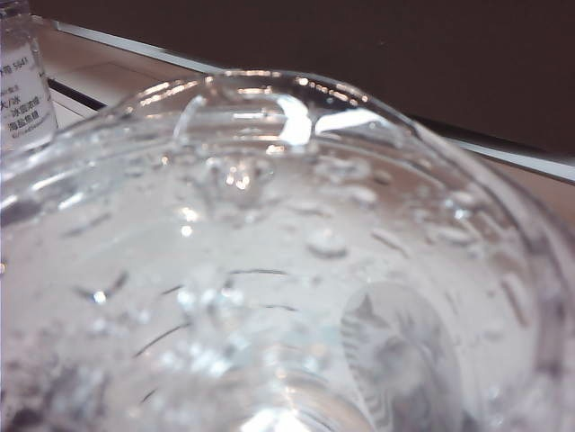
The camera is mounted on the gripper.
the spot at (2, 117) camera range: 212 millimetres.
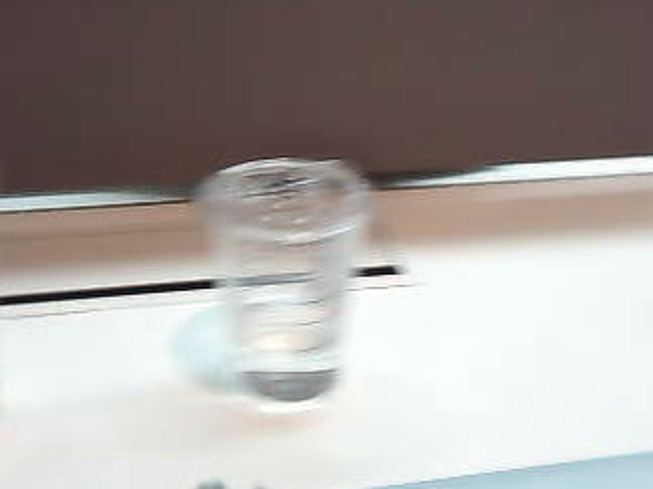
the spot at (162, 433) camera range: 517 millimetres.
